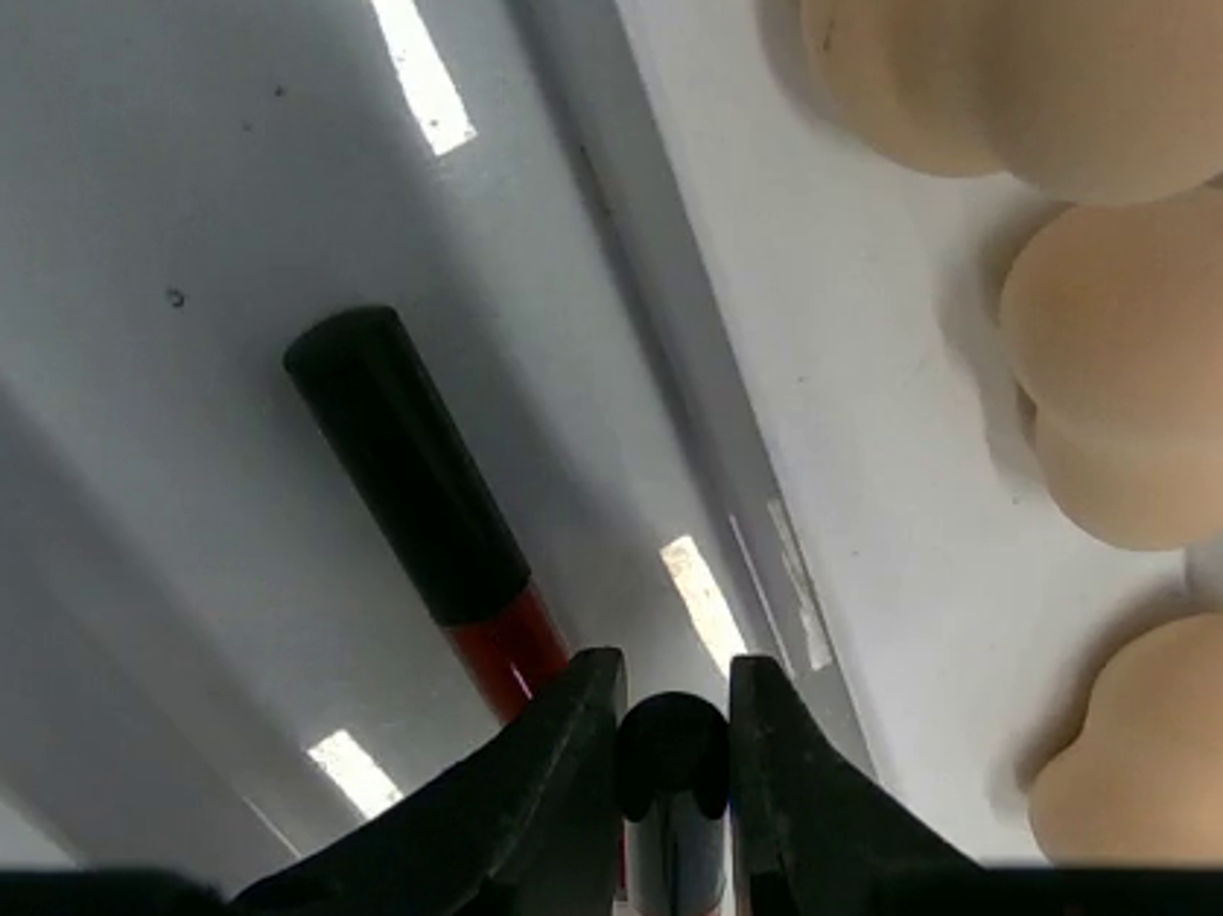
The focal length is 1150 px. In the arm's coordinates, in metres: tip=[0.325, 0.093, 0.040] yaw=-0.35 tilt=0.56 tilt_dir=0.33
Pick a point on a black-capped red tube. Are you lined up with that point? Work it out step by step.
Black-capped red tube: pixel (669, 908)
Where the gripper would land: (679, 675)
Gap right in the picture ≈ -0.007 m
Gap up in the picture ≈ -0.026 m
Picture right, in the arm's axes = (cos(yaw), sin(yaw)) = (cos(-0.35), sin(-0.35)) = (0.939, -0.343)
Picture up, in the arm's axes = (-sin(yaw), cos(yaw)) = (0.343, 0.939)
Move = gap right × picture right + gap up × picture up = -0.007 × (0.939, -0.343) + (-0.026) × (0.343, 0.939) = (-0.015, -0.022) m
Target = tip + move = (0.325, 0.093) + (-0.015, -0.022) = (0.310, 0.071) m
Distance to move = √((-0.015)² + (-0.022)²) = 0.027 m
Lined up (within 0.02 m)? 0.027 ≥ 0.02, so no
